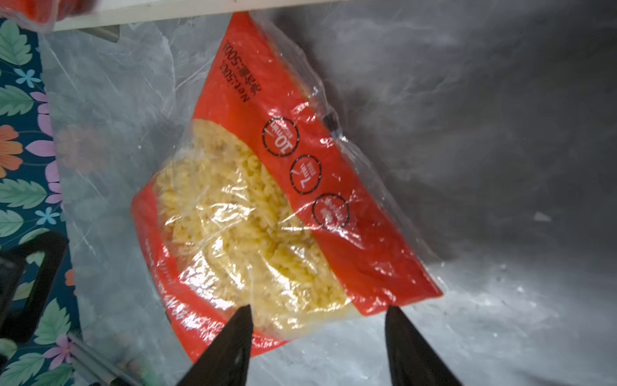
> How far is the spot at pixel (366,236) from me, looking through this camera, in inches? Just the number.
4.9
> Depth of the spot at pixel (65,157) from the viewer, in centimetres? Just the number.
41.0
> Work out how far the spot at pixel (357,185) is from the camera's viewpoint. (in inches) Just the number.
4.9
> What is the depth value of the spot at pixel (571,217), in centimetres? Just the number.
9.9
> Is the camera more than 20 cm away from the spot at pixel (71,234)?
yep
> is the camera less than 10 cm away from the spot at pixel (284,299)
nope
